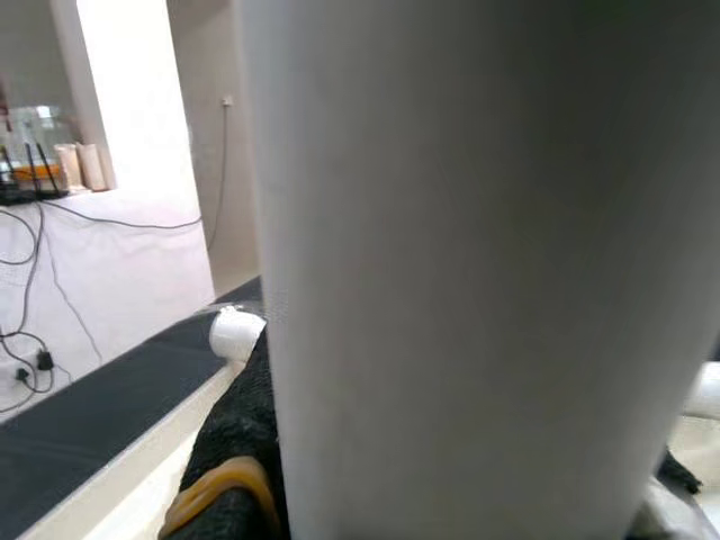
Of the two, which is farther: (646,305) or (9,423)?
(9,423)

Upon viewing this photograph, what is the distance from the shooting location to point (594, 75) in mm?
36

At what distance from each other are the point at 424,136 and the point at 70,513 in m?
0.36

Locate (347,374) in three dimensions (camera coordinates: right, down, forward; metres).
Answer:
(-0.001, 0.012, 0.050)

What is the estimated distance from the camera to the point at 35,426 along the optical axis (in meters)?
0.45

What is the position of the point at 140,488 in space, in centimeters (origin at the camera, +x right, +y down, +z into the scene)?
(-16.5, 16.6, 33.6)

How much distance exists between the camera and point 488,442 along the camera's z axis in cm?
4.8

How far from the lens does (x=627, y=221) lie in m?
0.04

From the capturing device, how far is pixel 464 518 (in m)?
0.05

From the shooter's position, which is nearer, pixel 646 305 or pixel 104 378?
pixel 646 305

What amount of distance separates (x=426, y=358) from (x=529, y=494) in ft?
0.07

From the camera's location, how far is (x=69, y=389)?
512mm

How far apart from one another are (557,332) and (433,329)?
0.01m

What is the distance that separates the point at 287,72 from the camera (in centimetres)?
4.1

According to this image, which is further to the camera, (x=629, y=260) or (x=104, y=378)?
(x=104, y=378)

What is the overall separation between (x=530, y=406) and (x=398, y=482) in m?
0.02

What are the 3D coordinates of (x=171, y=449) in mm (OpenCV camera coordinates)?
(-156, 151, 373)

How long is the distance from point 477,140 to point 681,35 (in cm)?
1.7

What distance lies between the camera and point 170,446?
1.223 feet

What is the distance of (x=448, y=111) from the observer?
0.04 metres
